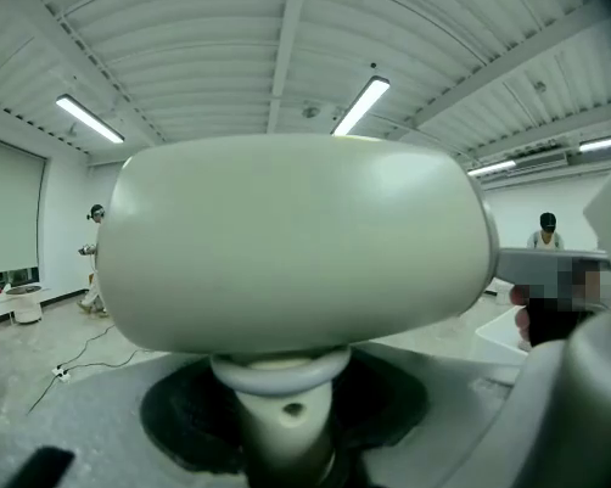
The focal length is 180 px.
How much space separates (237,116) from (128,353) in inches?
127.75

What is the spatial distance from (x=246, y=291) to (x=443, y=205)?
0.351 feet

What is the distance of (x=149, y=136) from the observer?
1998 millimetres

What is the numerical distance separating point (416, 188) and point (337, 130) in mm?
2699

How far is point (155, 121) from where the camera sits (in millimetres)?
1901

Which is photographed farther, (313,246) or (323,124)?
(323,124)

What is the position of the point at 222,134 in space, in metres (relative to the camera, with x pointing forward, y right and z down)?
(2.631, -1.340, -1.866)

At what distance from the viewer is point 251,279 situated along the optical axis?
0.233 ft

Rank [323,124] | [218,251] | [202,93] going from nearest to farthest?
[218,251], [202,93], [323,124]

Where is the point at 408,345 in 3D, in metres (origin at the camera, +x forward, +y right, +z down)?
(1.915, 1.251, 1.174)

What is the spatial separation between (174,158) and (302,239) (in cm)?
7.2

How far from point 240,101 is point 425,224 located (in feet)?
9.004

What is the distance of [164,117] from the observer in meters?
1.895

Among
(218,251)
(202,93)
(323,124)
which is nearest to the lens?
(218,251)

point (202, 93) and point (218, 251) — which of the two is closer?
point (218, 251)

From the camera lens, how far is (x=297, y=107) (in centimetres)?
217.7

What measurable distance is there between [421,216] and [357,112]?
2417 millimetres

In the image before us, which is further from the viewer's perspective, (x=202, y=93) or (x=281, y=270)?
(x=202, y=93)

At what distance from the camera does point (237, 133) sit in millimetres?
2663

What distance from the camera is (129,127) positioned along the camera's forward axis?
181.8 centimetres

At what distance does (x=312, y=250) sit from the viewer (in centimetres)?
7.5

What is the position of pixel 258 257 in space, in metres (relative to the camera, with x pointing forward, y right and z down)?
(0.071, -0.019, 0.005)

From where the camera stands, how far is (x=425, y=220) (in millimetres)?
85
